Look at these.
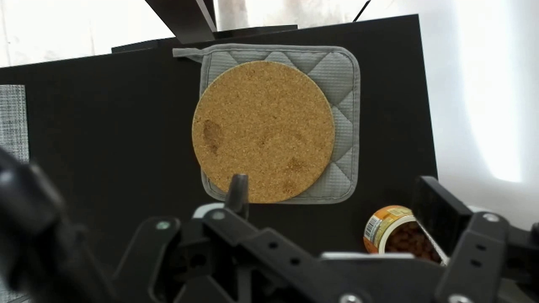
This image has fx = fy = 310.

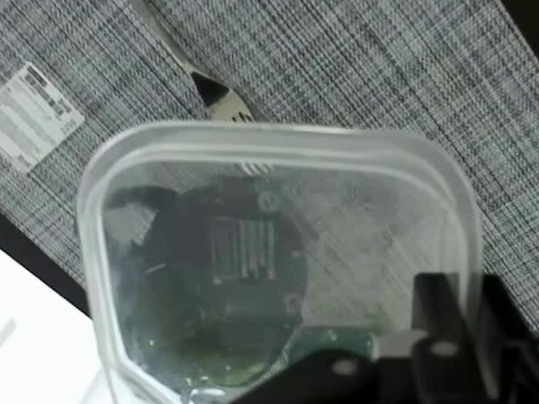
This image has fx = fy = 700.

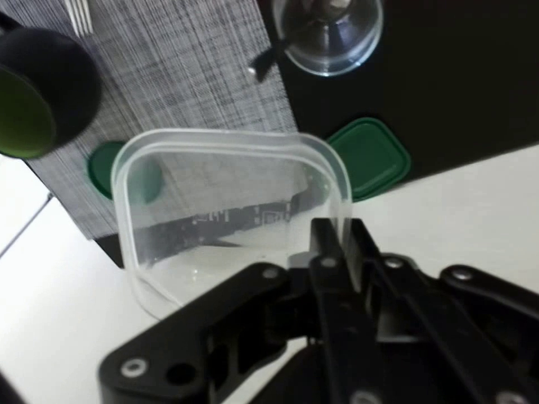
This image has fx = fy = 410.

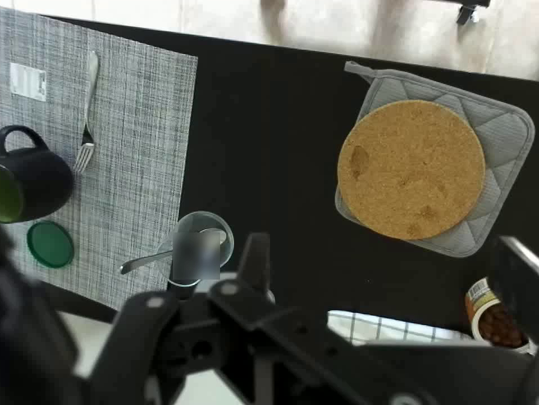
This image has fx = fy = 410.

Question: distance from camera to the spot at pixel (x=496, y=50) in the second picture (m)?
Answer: Approximately 0.385 meters

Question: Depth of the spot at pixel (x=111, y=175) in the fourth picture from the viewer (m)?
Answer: Approximately 0.663 meters

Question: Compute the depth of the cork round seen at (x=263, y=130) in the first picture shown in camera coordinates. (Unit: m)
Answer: Approximately 0.388 meters

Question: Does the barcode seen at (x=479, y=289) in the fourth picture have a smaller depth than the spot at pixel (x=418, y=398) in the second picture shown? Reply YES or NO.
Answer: NO

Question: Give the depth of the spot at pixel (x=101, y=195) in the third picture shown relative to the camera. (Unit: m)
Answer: Approximately 0.508 meters

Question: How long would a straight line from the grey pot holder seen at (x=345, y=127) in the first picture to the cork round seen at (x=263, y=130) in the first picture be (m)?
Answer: Approximately 0.106 meters

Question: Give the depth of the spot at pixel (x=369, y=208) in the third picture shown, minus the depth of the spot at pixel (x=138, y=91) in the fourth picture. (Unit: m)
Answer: -0.112 meters

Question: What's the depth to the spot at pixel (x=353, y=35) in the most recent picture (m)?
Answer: Approximately 1.181 meters

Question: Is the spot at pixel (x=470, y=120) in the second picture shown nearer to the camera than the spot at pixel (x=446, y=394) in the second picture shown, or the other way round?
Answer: The spot at pixel (x=446, y=394) in the second picture shown

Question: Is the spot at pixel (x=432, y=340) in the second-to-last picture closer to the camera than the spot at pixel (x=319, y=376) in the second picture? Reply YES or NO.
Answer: YES

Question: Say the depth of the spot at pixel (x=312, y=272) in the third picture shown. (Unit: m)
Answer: Approximately 0.124 meters

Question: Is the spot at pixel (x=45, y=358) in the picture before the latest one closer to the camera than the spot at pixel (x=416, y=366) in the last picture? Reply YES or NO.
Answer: NO

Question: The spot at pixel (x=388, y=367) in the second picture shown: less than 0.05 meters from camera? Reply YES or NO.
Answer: NO

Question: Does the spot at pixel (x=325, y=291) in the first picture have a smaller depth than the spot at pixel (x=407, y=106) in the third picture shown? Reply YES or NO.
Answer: YES

